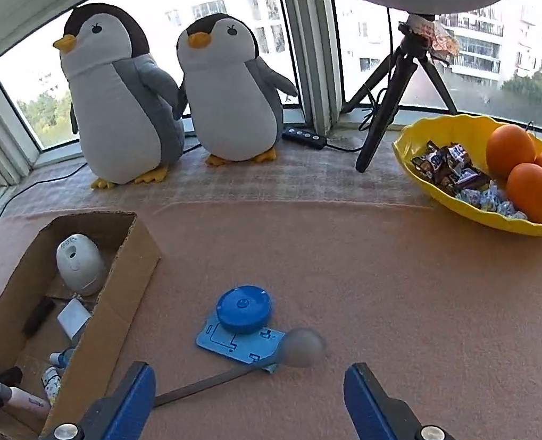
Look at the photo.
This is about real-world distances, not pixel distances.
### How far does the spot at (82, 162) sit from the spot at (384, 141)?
57.9 cm

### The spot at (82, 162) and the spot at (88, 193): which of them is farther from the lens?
the spot at (82, 162)

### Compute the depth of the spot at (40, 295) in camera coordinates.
33.9 cm

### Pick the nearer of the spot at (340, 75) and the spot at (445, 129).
the spot at (445, 129)

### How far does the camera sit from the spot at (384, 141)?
46.6 cm

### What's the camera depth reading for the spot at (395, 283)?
29.1 cm

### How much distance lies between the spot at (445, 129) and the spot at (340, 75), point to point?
17.4 cm

